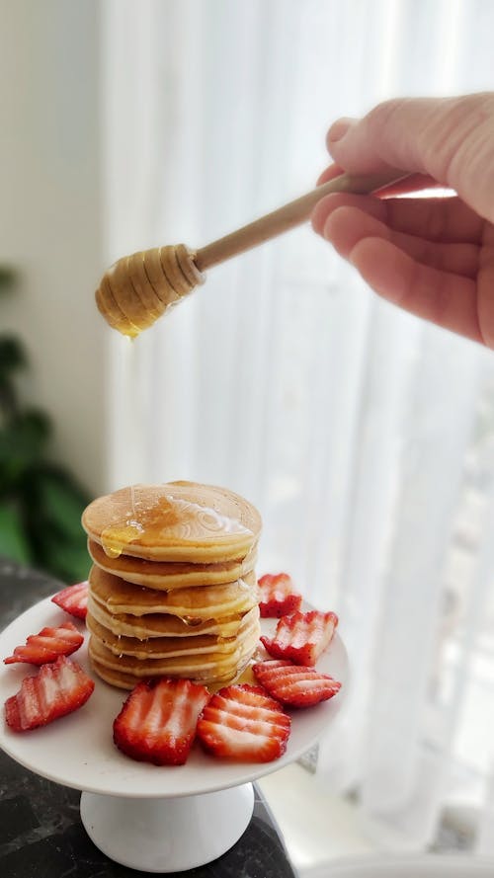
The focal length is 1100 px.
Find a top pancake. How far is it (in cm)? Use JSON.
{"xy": [173, 523], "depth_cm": 53.0}
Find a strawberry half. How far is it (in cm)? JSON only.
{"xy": [160, 720], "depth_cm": 48.8}
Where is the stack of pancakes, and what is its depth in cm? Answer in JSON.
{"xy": [173, 583], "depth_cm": 51.6}
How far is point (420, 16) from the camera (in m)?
0.751
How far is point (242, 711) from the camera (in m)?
0.494
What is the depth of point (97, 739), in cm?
48.8
